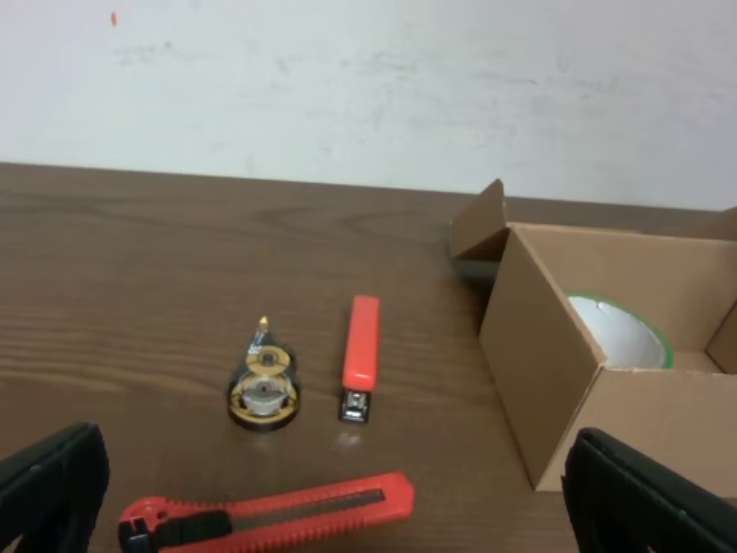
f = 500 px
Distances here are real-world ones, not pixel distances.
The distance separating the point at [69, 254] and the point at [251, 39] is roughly 28.5 centimetres.
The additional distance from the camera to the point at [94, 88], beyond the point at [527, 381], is 22.4 centimetres.
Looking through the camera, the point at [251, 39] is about 51.6 centimetres away.
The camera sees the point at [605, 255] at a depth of 37.5 centimetres.
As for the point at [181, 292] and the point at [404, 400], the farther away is the point at [181, 292].
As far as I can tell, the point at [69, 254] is 42.4 centimetres from the camera.
